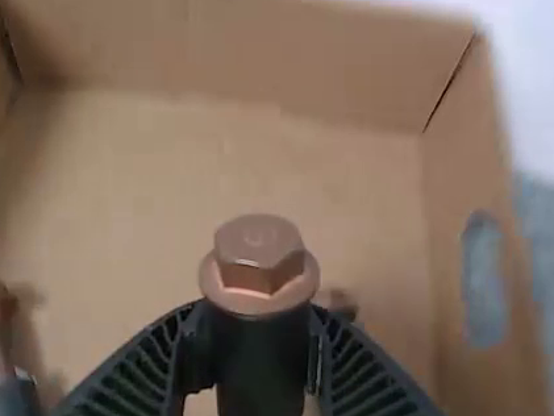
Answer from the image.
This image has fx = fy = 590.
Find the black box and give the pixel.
black box not visible

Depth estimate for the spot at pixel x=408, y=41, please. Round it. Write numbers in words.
twenty-three centimetres

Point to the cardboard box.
x=216, y=46

